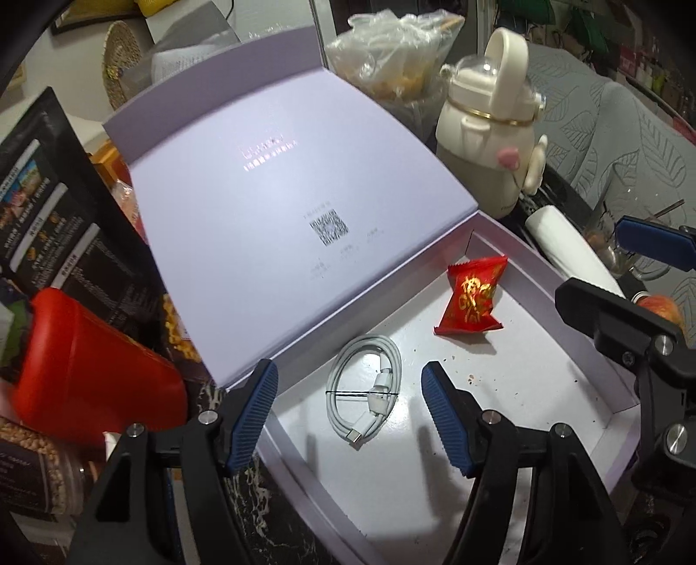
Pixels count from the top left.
camera range to point (518, 383) - 164 millimetres
distance camera to point (486, 272) - 176 millimetres
point (491, 155) camera distance - 171 millimetres
distance from camera to point (208, 442) - 62 millimetres
depth of point (240, 160) - 170 millimetres
